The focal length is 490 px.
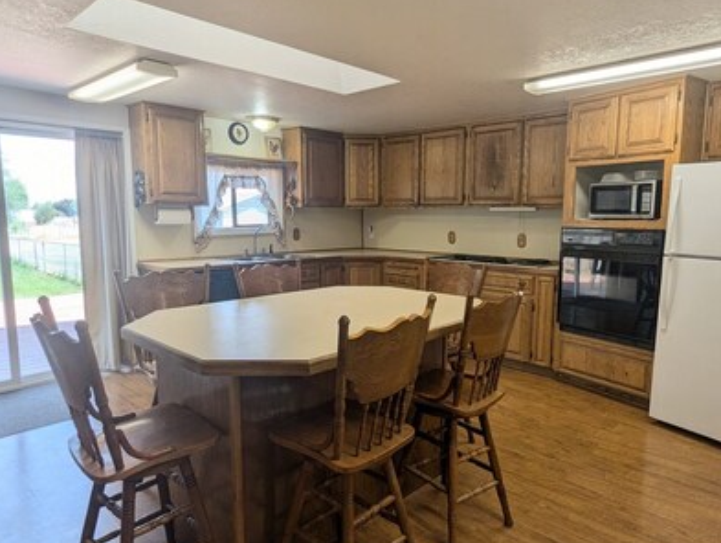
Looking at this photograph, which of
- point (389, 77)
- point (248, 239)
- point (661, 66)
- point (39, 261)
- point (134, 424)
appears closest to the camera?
point (134, 424)

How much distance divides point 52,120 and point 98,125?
1.12 feet

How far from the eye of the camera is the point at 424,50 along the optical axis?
276cm

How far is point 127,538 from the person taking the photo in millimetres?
1577

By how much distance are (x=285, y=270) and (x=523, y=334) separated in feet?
7.47

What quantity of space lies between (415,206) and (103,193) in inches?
121

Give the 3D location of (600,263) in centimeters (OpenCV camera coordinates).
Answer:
(180, -6, 366)

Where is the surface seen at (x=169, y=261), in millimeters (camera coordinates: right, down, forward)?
(-1782, -98, 4664)

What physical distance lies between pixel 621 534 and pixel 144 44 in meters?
3.41

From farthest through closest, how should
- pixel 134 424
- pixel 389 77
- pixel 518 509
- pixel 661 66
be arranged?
pixel 389 77 → pixel 661 66 → pixel 518 509 → pixel 134 424

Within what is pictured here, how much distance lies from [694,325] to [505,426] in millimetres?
1330

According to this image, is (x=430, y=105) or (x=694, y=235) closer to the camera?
(x=694, y=235)

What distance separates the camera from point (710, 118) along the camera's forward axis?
3293mm

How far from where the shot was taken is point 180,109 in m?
4.37

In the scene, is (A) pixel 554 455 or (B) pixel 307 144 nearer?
(A) pixel 554 455

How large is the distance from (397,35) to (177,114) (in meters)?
2.55

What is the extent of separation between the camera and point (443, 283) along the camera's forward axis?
328 cm

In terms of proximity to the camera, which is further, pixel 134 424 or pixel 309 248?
pixel 309 248

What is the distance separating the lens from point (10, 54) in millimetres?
2918

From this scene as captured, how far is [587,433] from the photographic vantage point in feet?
10.3

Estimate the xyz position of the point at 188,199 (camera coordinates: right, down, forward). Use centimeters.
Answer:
(-156, -66, 451)

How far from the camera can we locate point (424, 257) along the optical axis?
17.2ft

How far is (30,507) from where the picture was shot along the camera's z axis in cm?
239
